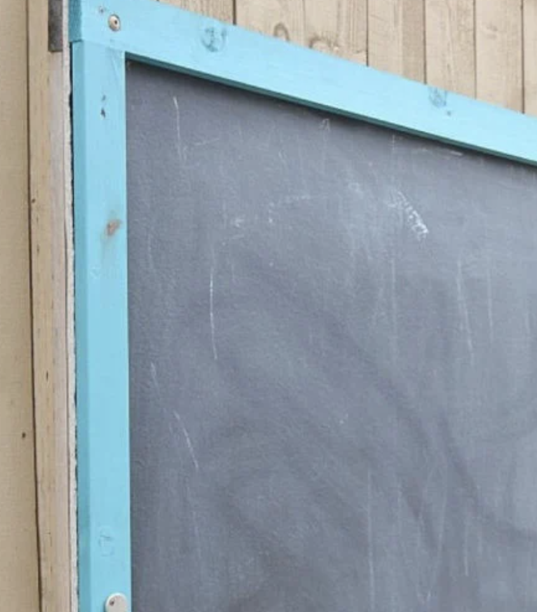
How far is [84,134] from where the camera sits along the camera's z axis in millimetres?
2050

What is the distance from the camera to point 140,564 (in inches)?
83.8

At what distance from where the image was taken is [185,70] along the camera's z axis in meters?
2.23

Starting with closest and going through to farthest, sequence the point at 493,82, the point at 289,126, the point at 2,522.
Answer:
the point at 2,522 < the point at 289,126 < the point at 493,82

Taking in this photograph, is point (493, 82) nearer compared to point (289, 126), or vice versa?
point (289, 126)

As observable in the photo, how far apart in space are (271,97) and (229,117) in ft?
0.35

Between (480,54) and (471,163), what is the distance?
0.25 metres

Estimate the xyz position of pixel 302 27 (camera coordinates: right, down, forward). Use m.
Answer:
(0.06, -0.50, 2.52)

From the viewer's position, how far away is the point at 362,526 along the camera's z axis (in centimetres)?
250

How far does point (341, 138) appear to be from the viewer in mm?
2529

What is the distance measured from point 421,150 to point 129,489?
3.20ft

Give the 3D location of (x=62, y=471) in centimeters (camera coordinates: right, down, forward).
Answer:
(-30, 24, 203)

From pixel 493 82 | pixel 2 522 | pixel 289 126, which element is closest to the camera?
pixel 2 522

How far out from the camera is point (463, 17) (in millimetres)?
2867

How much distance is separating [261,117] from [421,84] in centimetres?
43

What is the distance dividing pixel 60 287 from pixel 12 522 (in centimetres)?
35

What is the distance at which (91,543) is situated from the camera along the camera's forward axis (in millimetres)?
2007

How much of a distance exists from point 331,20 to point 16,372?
3.10 feet

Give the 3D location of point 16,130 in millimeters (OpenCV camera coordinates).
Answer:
(-372, -259, 2078)

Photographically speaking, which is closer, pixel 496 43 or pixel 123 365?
pixel 123 365

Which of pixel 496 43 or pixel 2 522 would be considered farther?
pixel 496 43

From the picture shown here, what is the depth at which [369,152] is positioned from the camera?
2587 mm

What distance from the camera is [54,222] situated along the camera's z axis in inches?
80.8
